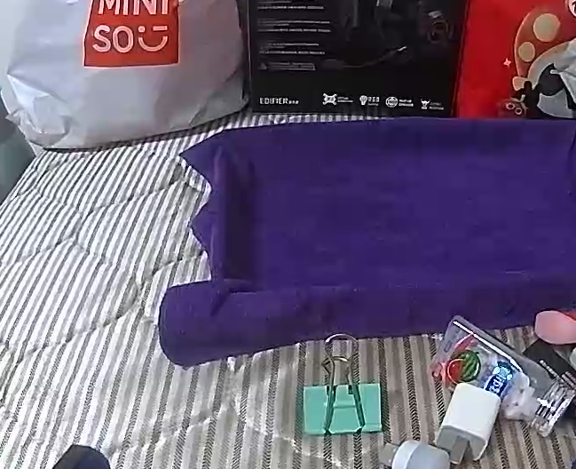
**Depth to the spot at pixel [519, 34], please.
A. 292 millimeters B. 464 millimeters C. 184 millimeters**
B.

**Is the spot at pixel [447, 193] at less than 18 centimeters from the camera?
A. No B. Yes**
A.

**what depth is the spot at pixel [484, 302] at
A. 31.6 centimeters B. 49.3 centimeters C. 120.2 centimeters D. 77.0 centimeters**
A.

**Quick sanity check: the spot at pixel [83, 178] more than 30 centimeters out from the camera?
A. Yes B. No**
A.

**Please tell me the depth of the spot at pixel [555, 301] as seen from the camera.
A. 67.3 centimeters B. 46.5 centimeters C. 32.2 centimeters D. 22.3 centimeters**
C.

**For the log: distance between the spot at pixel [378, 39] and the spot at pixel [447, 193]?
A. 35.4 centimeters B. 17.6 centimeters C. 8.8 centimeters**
B.

